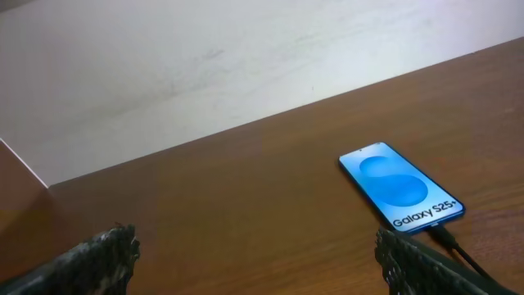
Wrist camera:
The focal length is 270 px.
To grab the phone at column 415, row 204, do I steer left or right?
(A) right
(B) left
(A)

How far does the TCP still need to travel forward to reach the level of the phone?
(A) 45 millimetres
(B) 165 millimetres
(C) 86 millimetres
(D) 314 millimetres
(B)

